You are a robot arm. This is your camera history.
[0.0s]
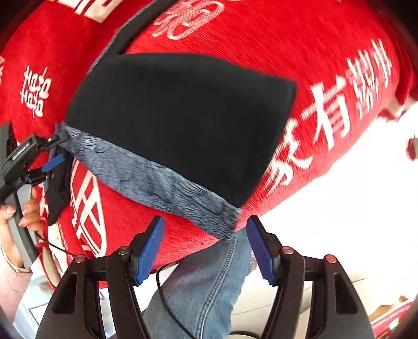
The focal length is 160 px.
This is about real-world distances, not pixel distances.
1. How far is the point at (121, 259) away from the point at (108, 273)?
0.4 in.
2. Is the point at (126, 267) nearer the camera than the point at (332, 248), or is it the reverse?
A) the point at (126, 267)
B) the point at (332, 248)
A) the point at (126, 267)
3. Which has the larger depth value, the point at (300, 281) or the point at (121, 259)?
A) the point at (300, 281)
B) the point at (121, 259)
B) the point at (121, 259)
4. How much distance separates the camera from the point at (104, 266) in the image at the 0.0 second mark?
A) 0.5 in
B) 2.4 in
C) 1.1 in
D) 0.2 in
B) 2.4 in
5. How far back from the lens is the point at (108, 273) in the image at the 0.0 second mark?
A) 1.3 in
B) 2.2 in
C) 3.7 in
B) 2.2 in
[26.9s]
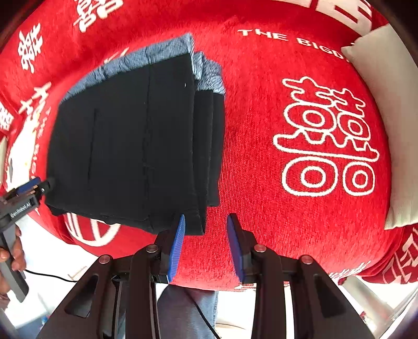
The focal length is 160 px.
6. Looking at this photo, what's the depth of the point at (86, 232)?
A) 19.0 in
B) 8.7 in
B) 8.7 in
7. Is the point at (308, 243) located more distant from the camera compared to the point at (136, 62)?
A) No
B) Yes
B) Yes
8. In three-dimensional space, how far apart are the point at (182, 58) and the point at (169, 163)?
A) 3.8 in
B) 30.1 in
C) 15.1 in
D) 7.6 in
A) 3.8 in
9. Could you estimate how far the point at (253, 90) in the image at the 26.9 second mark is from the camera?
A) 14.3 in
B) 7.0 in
B) 7.0 in
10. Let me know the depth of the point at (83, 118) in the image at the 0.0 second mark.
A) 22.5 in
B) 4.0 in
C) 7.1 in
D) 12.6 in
C) 7.1 in
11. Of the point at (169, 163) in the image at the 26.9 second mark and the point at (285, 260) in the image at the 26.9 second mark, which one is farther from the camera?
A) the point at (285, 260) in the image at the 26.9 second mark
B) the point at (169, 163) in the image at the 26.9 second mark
B) the point at (169, 163) in the image at the 26.9 second mark
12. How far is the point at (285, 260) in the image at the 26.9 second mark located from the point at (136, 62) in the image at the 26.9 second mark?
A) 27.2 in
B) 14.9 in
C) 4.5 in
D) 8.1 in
D) 8.1 in
